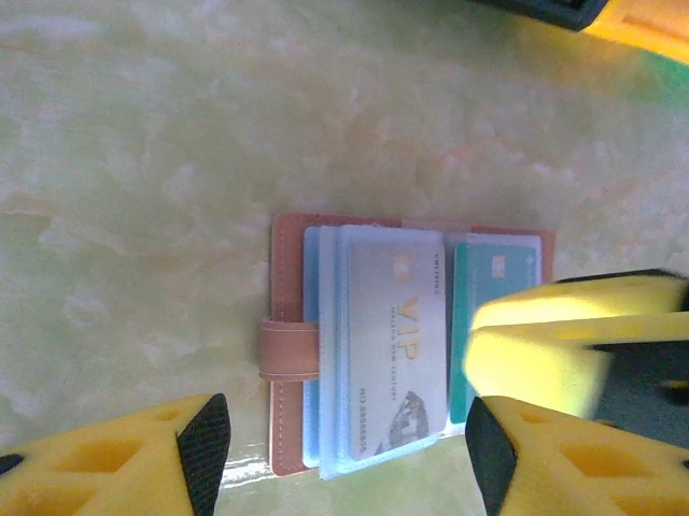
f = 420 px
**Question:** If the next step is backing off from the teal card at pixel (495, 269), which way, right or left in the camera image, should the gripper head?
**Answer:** left

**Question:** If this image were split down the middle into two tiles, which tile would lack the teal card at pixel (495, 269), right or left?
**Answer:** left

